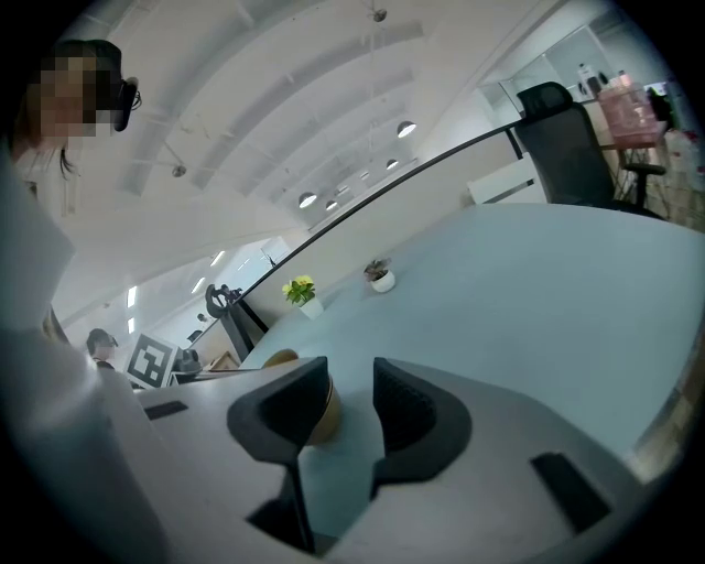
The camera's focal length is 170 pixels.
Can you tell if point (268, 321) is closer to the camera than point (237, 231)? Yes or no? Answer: Yes
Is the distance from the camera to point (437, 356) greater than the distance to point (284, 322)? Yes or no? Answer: No
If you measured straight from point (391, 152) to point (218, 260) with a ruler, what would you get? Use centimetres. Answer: Looks like 652.6 centimeters.
